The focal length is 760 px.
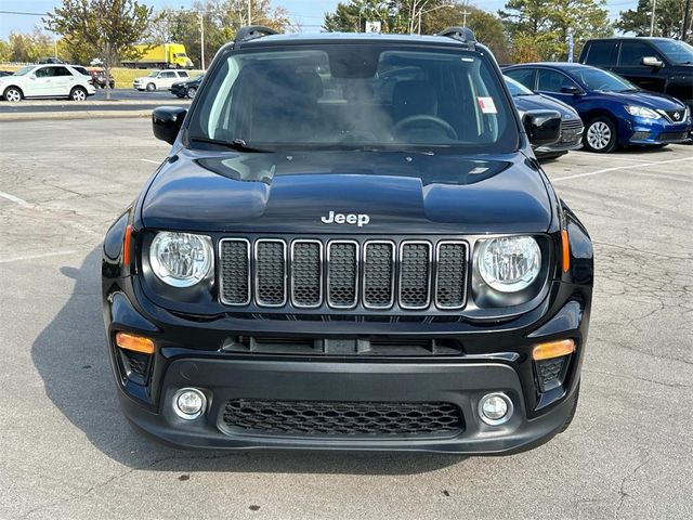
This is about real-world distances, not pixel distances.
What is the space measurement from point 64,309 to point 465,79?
3188 mm

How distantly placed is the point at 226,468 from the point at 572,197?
755cm

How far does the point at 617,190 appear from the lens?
10500mm

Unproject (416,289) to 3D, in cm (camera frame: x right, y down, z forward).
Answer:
(26, 11, 279)

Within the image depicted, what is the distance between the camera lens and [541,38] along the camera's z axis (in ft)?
212

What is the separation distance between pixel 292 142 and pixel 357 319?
140cm

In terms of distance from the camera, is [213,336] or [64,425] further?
[64,425]

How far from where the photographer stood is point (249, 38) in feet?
15.4

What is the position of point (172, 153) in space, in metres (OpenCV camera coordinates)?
(-0.88, -0.54, 3.83)

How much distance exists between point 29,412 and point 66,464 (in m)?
0.62

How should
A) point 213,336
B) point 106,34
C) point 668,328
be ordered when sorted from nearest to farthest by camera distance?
point 213,336
point 668,328
point 106,34

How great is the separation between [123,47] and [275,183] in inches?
1578

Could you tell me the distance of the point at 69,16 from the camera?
129 ft

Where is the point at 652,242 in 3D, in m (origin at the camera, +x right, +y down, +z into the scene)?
(3.08, -0.18, 7.67)

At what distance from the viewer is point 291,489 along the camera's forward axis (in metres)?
3.11

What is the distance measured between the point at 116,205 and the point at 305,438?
6920mm

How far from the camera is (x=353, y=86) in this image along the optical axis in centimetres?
417

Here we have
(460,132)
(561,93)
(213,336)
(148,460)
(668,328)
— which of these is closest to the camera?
(213,336)

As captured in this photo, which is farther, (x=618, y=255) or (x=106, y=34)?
(x=106, y=34)

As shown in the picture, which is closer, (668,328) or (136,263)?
(136,263)

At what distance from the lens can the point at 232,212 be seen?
9.34 ft

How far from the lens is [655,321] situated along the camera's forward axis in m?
5.30

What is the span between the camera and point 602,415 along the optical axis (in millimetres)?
3820
